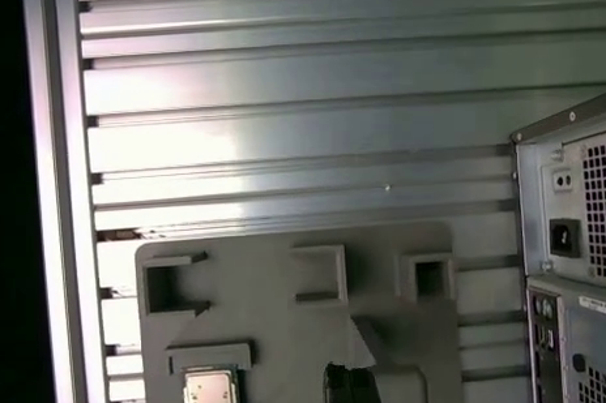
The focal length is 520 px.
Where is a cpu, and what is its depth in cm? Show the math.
Pixel: (209, 395)
Edge pixels: (184, 396), (235, 392)
Apparent size = sqrt((235 - 184)^2 + (396 - 392)^2) = 51 px
Physical size: about 3.3 cm
Distance = focal length * physical size / apparent size = 520 * 3.3 / 51 = 33.6 cm
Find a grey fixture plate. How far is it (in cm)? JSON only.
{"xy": [304, 321], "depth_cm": 35.5}
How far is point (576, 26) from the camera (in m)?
0.37
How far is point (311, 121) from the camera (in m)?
0.36
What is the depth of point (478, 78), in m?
0.36
